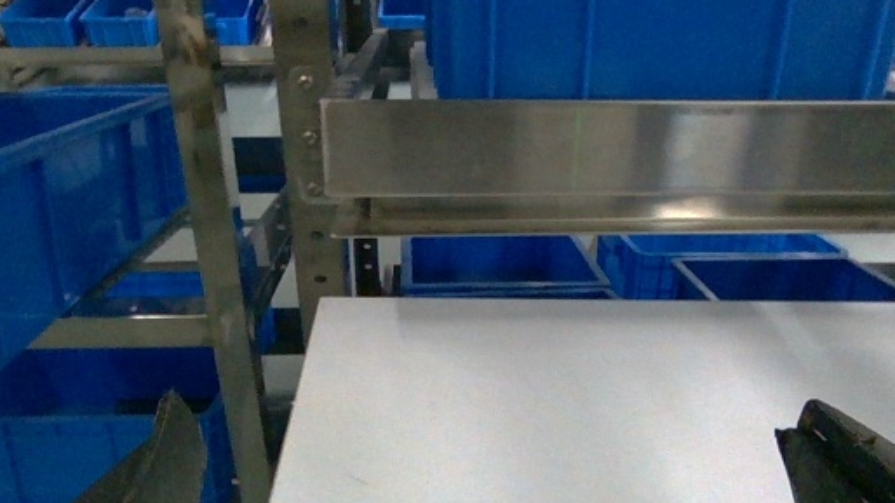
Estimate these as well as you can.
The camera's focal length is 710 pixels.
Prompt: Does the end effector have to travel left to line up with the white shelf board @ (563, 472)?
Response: No.

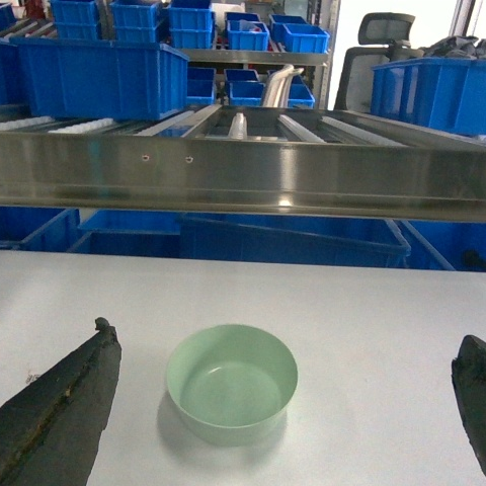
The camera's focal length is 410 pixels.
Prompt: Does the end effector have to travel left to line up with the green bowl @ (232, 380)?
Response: Yes.

